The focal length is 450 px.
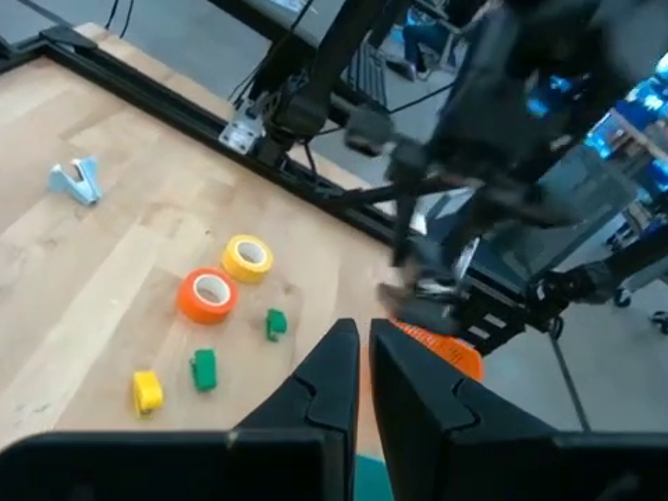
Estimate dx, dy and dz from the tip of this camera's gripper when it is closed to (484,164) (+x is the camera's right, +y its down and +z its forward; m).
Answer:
(0.099, -0.080, 0.211)

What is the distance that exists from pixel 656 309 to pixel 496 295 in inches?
156.29

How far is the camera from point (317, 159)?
2.899 ft

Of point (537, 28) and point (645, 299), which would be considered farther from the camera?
point (645, 299)

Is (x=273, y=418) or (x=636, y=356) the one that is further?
(x=636, y=356)

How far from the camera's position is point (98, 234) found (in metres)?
0.495

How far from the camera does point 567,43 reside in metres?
0.283

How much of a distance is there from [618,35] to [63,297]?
48.6 centimetres

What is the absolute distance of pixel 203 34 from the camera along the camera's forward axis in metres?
3.136

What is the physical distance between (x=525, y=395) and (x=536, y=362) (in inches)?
13.27

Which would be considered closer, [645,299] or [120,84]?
[120,84]

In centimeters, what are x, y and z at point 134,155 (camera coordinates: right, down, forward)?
(-27.8, -13.2, 61.8)

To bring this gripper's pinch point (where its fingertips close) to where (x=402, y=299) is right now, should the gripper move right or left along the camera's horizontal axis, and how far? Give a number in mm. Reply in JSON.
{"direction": "right", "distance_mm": 35}

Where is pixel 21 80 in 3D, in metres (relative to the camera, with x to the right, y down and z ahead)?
(-0.426, -0.233, 0.598)

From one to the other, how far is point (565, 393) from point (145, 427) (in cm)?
266.7

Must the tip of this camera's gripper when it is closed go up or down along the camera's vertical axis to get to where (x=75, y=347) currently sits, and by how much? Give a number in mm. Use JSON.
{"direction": "down", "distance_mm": 68}

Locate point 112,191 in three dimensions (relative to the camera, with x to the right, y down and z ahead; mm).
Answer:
(-276, -73, 551)

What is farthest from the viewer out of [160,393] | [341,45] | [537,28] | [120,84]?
[120,84]

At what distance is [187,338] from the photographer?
468mm

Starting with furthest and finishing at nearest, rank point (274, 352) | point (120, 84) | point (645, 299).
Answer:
1. point (645, 299)
2. point (120, 84)
3. point (274, 352)

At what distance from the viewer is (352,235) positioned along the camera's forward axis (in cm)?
77.8

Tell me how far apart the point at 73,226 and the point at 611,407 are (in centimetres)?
306.8

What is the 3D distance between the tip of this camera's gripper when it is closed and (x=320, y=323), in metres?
0.488

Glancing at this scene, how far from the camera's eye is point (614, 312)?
12.208ft

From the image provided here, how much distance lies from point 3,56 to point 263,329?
506 mm

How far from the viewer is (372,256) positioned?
0.770 metres

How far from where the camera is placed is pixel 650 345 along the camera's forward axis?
142.73 inches
